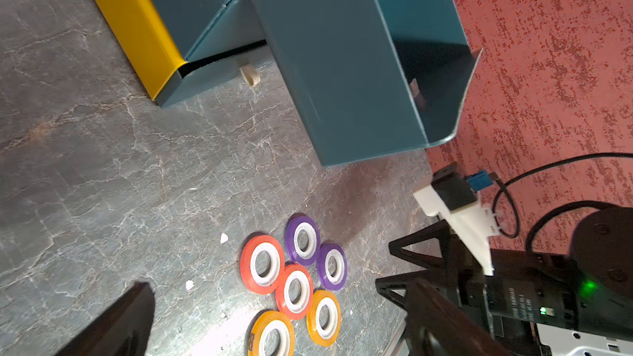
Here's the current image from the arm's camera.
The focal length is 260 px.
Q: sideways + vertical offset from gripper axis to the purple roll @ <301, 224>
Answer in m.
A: right: 0.027, down: 0.142
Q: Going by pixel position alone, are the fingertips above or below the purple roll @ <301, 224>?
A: below
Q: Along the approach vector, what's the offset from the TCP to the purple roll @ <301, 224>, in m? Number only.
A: 0.189
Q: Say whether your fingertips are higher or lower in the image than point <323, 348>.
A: higher
